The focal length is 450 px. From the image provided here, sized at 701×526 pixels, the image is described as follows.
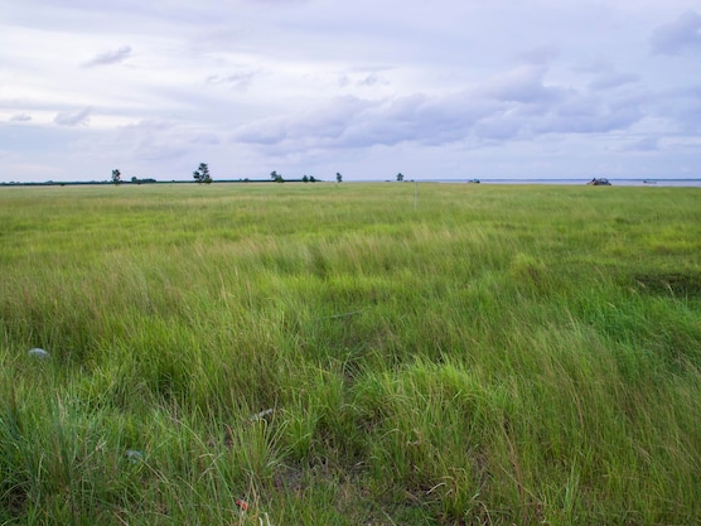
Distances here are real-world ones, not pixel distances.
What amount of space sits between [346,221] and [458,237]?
6.95 m

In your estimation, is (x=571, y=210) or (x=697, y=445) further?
(x=571, y=210)

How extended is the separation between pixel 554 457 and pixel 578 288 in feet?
13.1

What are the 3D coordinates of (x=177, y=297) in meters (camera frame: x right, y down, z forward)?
(-2.15, 0.42, 5.64)

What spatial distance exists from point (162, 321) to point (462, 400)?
10.1 ft

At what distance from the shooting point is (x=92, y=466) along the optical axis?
241cm

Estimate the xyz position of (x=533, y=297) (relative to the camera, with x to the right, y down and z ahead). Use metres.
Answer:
(2.28, 0.42, 5.64)

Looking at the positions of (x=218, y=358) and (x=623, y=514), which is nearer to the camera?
(x=623, y=514)

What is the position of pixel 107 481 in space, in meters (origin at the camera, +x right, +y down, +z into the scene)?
(-1.25, 1.13, 2.35)

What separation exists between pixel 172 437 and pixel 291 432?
72 cm

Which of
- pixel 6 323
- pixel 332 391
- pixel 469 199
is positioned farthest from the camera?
pixel 469 199

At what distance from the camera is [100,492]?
7.51 ft

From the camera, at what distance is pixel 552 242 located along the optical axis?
9948 millimetres

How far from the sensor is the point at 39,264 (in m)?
8.39

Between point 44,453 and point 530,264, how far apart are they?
6.48 meters

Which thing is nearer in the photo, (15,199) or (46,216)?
(46,216)

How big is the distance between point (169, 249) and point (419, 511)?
28.8 feet

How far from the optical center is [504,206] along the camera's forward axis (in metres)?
22.5

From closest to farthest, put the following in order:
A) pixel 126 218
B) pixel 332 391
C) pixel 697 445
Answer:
pixel 697 445 < pixel 332 391 < pixel 126 218

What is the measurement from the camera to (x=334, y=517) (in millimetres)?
2219

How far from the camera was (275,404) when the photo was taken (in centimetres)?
315

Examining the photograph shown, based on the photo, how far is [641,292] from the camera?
621 centimetres

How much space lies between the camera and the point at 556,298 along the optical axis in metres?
5.59
